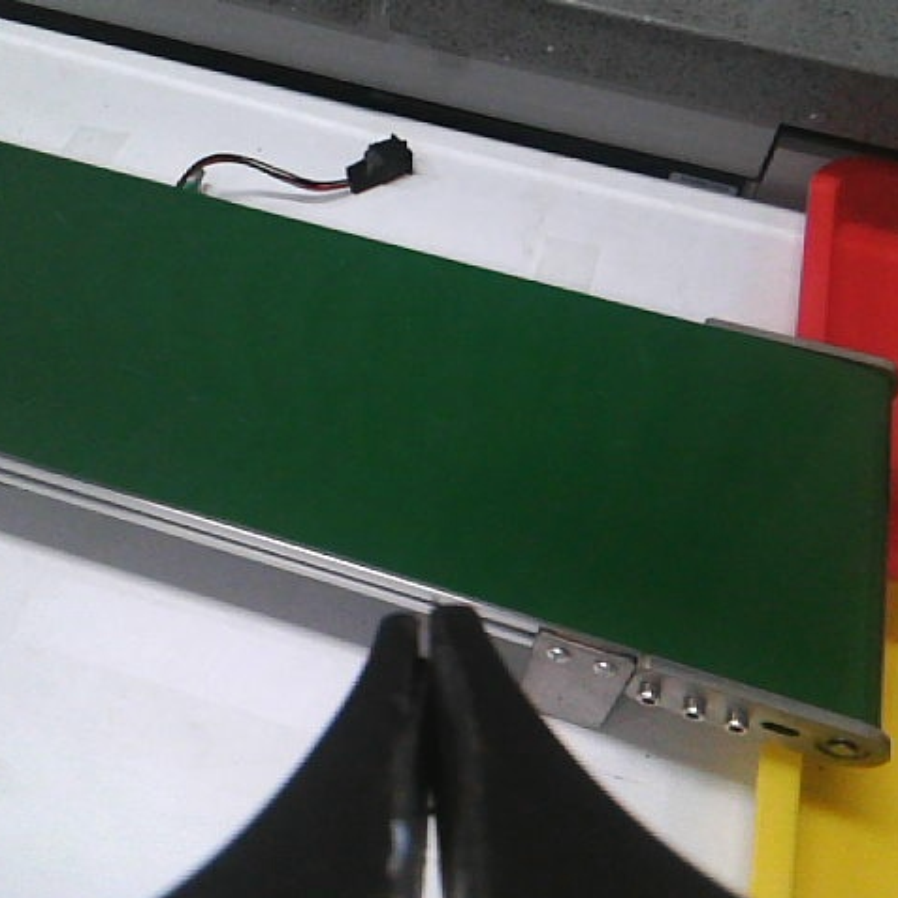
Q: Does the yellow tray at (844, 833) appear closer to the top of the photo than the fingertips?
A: no
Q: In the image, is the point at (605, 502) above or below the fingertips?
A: above
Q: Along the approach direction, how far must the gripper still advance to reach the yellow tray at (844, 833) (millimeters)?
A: 167 mm
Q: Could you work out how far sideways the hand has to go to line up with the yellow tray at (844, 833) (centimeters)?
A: right 14.8 cm
